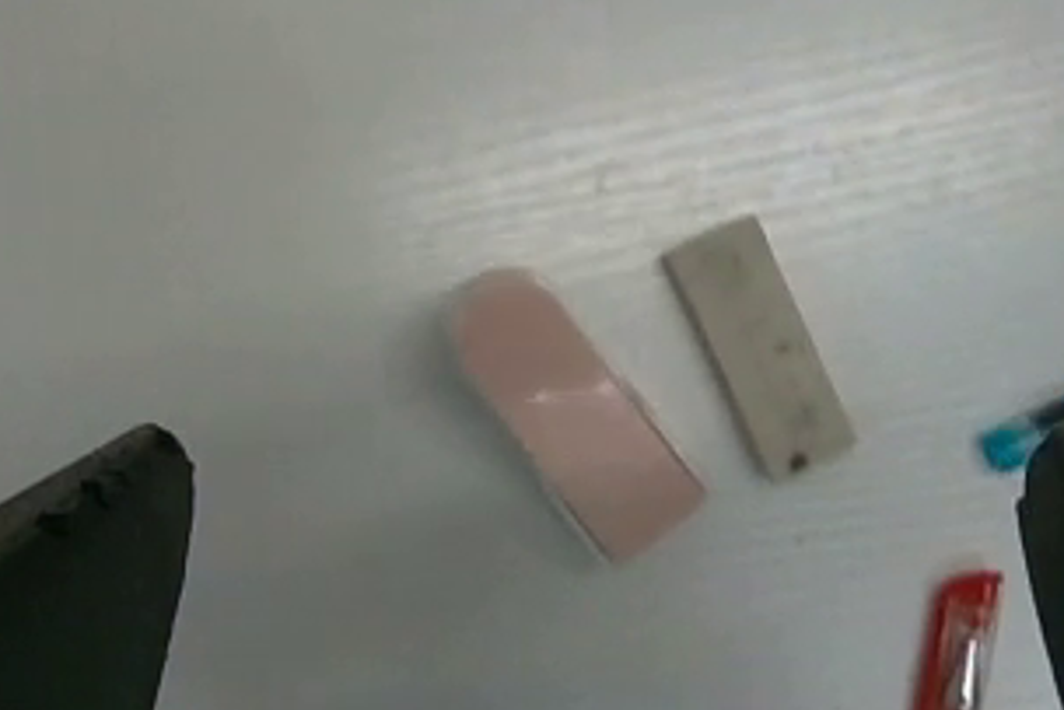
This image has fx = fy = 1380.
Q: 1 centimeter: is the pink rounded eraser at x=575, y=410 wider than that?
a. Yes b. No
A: a
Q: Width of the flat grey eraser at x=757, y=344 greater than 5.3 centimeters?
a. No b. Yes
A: a
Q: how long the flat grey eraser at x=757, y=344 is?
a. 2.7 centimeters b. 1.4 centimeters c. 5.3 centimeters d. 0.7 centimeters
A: c
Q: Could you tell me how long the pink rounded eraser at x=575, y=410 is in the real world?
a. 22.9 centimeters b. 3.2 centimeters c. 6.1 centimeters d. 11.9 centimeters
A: c
